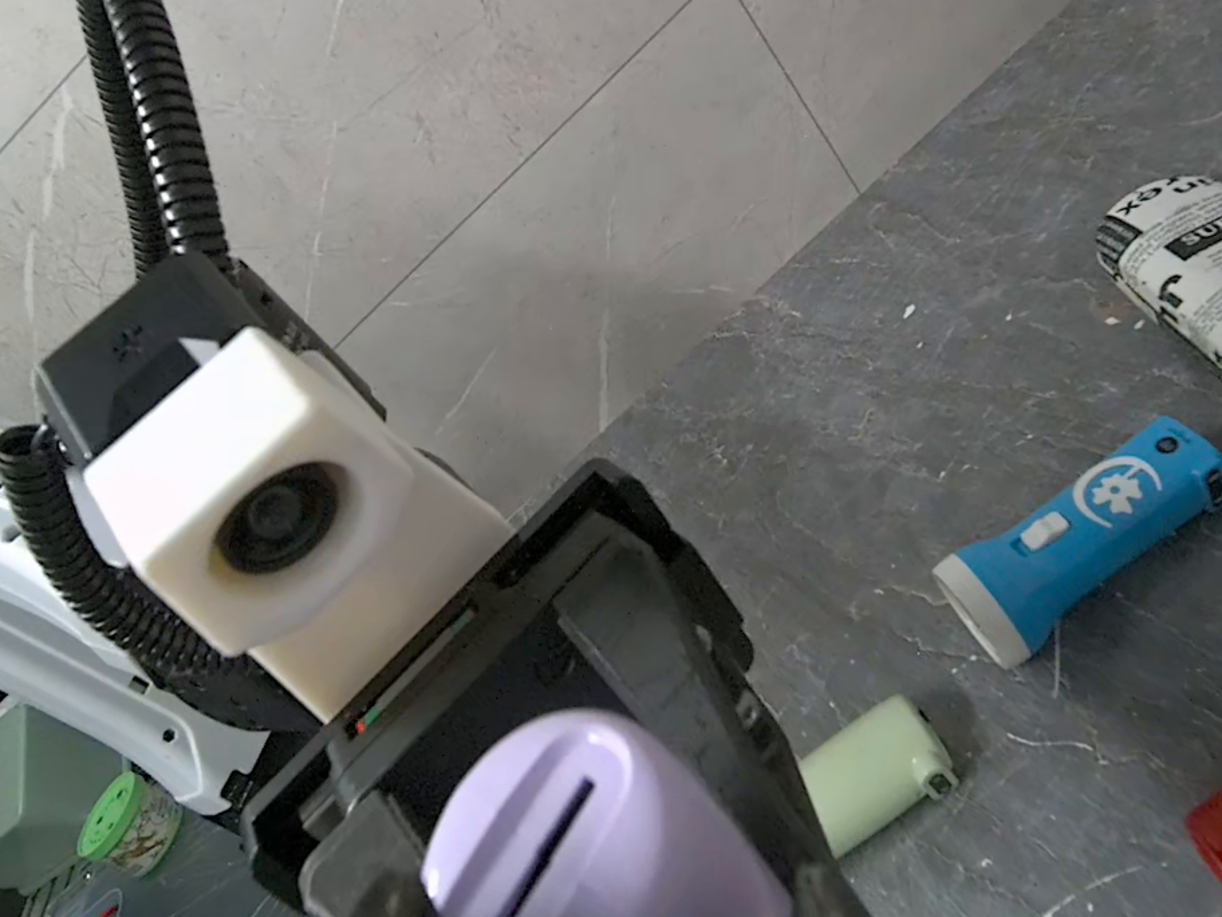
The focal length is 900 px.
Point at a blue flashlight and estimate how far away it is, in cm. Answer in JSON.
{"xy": [1009, 581], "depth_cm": 36.1}
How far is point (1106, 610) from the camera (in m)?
0.37
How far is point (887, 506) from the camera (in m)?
0.48
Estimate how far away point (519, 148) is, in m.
0.69
